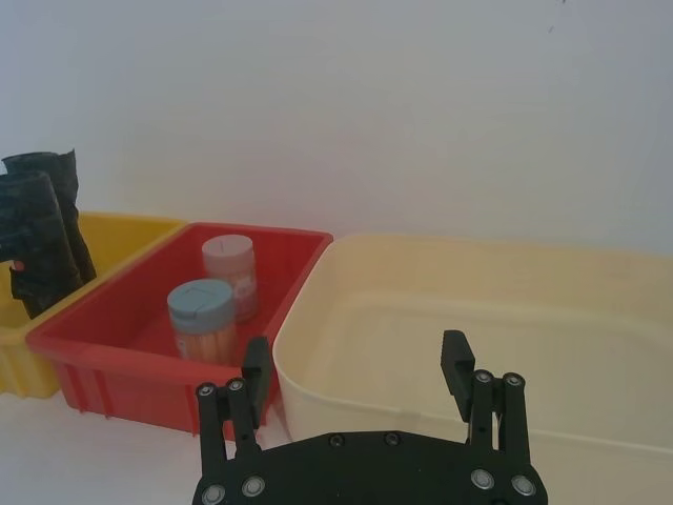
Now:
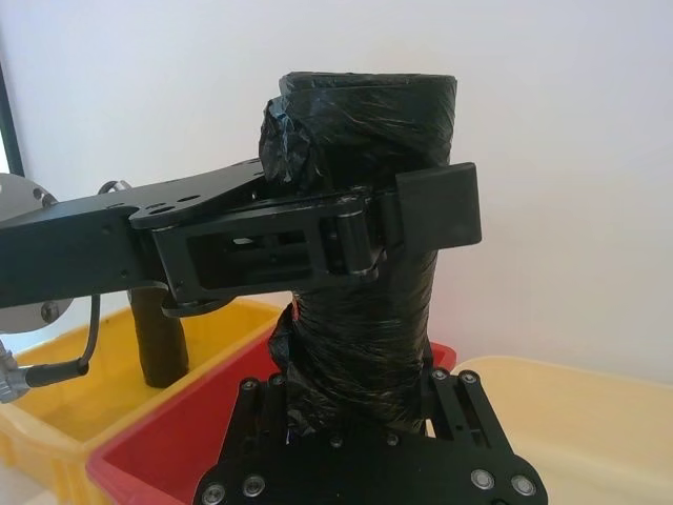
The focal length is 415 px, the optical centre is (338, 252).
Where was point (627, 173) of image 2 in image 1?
[453, 79]
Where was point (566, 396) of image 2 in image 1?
[417, 255]
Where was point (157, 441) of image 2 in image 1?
[85, 325]
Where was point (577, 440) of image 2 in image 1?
[426, 287]
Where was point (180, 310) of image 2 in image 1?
moved
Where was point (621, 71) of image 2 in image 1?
out of view
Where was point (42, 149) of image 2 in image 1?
out of view
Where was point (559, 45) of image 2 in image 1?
out of view
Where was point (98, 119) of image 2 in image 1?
out of view
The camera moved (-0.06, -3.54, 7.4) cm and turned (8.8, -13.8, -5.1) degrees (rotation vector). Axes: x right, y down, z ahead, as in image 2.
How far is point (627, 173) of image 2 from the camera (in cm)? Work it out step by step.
In image 1: (453, 79)
Lens distortion: small
Corrected for the turn = (453, 79) rotated by (-8.8, 13.8, 5.1) degrees = (575, 152)
Shift in x = 575 - 627 = -52 px
Pixels from centre = 575 - 338 = 237 px
Depth = (focal length × move right - pixels from centre × move ahead) / shift = (415 × (-0.06) - 237 × 7.4) / (-52) = (-24.9 - 1753.8) / (-52) = -1778.7 / (-52) = 34.2 cm
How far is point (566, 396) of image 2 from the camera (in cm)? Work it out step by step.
In image 1: (417, 255)
Lens distortion: small
Corrected for the turn = (417, 255) rotated by (-8.8, 13.8, 5.1) degrees = (526, 335)
Shift in y = 335 - 396 = -61 px
Pixels from centre = 335 - 252 = 83 px
Depth = (focal length × move down - pixels from centre × move ahead) / shift = (415 × (-3.54) - 83 × 7.4) / (-61) = (-1469.1 - 614.2) / (-61) = -2083.3 / (-61) = 34.2 cm
